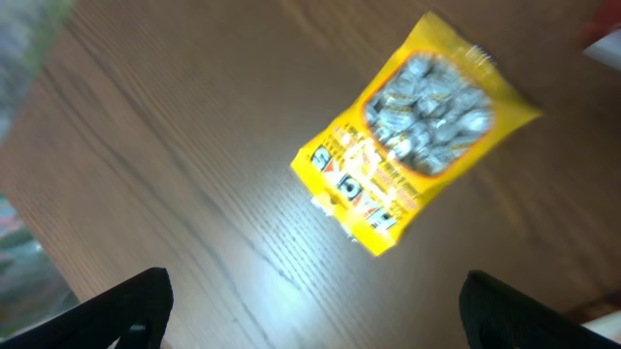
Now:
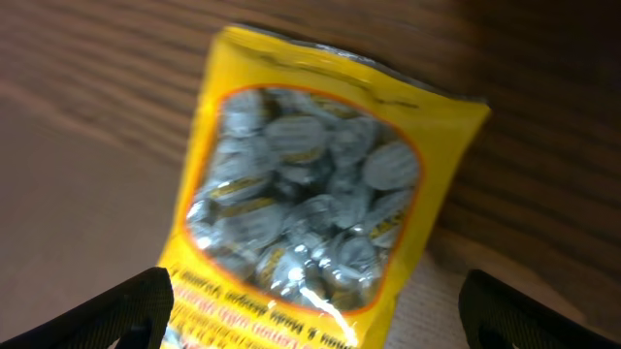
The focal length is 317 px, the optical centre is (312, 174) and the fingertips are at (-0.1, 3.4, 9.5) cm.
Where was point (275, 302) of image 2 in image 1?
[390, 159]
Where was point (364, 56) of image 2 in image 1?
[493, 60]
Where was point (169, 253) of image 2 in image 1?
[346, 115]
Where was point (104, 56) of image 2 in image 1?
out of view
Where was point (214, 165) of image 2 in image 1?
[393, 81]
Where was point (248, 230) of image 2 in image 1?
[395, 119]
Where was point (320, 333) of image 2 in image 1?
[405, 181]
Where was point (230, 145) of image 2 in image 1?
[408, 75]
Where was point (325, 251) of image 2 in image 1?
[426, 145]
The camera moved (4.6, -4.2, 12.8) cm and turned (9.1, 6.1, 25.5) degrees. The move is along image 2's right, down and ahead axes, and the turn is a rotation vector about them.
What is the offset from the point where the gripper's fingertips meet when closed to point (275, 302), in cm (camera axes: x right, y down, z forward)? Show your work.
Match in image 1: (390, 159)
Lens distortion: small
Corrected for the turn = (390, 159) rotated by (-9.1, -6.1, -25.5) degrees = (353, 183)
Parallax in y = 183 - 302 = -119 px
Pixels from centre = 183 - 174 = 9 px
Depth = (focal length * move down - pixels from centre * move ahead) / parallax = (317 * (-4.2) - 9 * 12.8) / (-119) = (-1331.4 - 115.2) / (-119) = -1446.6 / (-119) = 12.2 cm
Right of the camera = (x - centre x) * depth / focal length = (275 - 312) * 12.2 / 317 = -1.4 cm
Down from the camera = (y - centre y) * depth / focal length = (302 - 174) * 12.2 / 317 = 4.9 cm
From the fingertips = (right, down, depth) - fingertips = (-1.4, 4.9, 12.2) - (-0.1, 3.4, 9.5) = (-1.3, 1.5, 2.7) cm
Between the fingers? no
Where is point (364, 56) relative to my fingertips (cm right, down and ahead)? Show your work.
Match in image 1: (493, 60)
Lens distortion: small
Corrected for the turn = (493, 60) rotated by (-9.1, -6.1, -25.5) degrees = (394, 64)
Parallax in x = 394 - 364 = 30 px
Pixels from centre = 394 - 312 = 82 px
Depth = (focal length * move right - pixels from centre * move ahead) / parallax = (317 * 4.6 - 82 * 12.8) / 30 = (1458.2 - 1049.6) / 30 = 408.6 / 30 = 13.6 cm
Right of the camera = (x - centre x) * depth / focal length = (364 - 312) * 13.6 / 317 = 2.2 cm
Down from the camera = (y - centre y) * depth / focal length = (56 - 174) * 13.6 / 317 = -5.1 cm
From the fingertips = (right, down, depth) - fingertips = (2.2, -5.1, 13.6) - (-0.1, 3.4, 9.5) = (2.3, -8.5, 4.1) cm
Between the fingers? no
